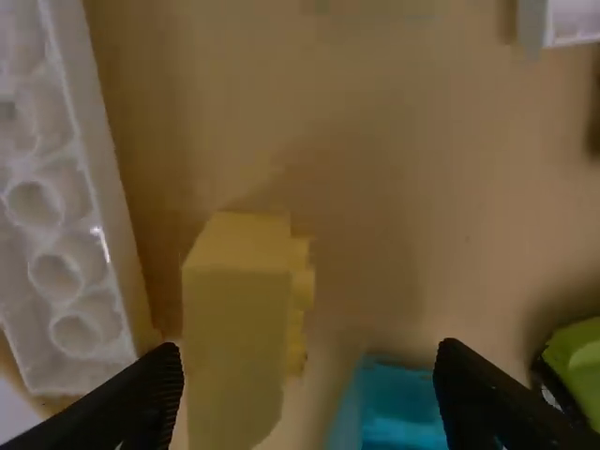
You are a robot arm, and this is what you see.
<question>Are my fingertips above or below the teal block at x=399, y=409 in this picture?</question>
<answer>The fingertips appear above the teal block at x=399, y=409 in the picture.</answer>
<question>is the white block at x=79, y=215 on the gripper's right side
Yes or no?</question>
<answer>No.</answer>
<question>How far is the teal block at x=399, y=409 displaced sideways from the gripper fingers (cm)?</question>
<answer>2.5 centimeters right or so.</answer>
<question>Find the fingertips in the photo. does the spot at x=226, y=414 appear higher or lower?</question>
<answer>The spot at x=226, y=414 is lower in the photo.</answer>
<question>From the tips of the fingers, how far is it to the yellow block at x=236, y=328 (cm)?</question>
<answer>Roughly 3.1 centimeters.</answer>
